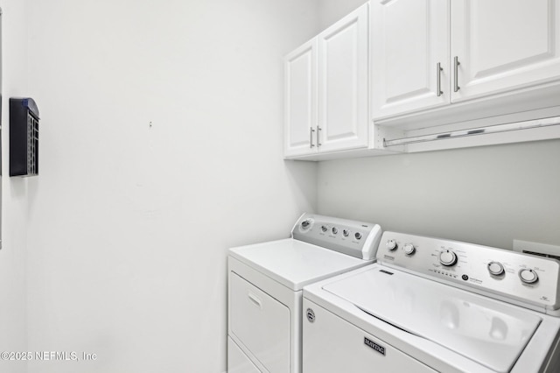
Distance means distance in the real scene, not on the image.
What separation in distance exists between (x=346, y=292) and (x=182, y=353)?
116 cm

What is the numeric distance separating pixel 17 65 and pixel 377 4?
1.61 metres

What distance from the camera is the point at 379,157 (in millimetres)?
1698

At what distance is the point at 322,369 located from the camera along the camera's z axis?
96 cm

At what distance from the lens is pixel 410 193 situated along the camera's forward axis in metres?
1.52

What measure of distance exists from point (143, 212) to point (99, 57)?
0.84 meters

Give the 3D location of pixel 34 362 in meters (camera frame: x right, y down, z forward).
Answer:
(-1.14, 0.82, 1.18)

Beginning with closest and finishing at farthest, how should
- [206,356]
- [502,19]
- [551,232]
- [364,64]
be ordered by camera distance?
[502,19] < [551,232] < [364,64] < [206,356]

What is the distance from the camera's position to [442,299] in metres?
0.96

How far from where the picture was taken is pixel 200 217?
1.61m

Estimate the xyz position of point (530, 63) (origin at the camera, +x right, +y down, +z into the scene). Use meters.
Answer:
(0.82, -0.40, 0.84)

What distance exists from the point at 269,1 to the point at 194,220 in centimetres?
167

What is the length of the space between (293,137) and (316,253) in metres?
0.83

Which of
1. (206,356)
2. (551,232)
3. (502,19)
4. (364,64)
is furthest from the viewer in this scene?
(206,356)

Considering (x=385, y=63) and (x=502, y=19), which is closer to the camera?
(x=502, y=19)

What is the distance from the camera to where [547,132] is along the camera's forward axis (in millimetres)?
1013

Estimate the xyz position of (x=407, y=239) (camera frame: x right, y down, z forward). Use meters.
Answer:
(0.64, 0.27, 1.28)

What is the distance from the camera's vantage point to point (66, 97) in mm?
1252

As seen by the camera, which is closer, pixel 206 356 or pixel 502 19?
pixel 502 19

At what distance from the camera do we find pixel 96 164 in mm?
1317

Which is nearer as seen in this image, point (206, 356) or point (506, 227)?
point (506, 227)

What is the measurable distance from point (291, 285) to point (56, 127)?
1.36 meters

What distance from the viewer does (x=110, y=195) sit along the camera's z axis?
1349 millimetres
